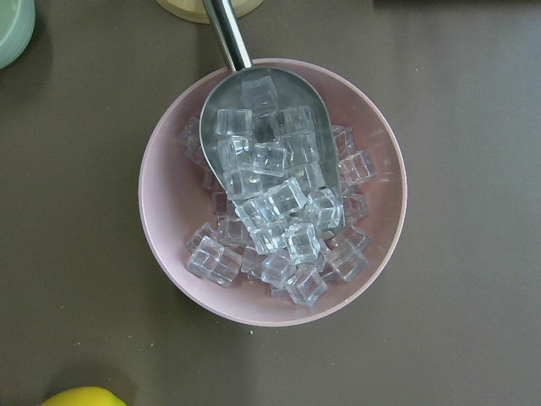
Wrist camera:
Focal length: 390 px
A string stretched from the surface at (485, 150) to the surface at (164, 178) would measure 305mm.
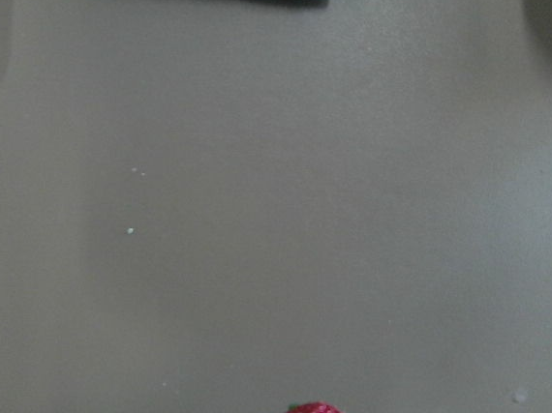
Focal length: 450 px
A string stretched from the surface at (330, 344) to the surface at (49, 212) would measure 147mm.
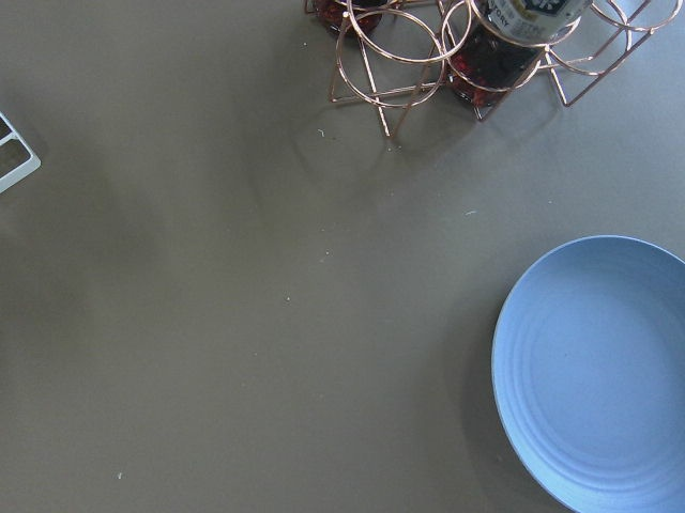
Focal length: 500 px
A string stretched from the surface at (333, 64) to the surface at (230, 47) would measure 91mm.
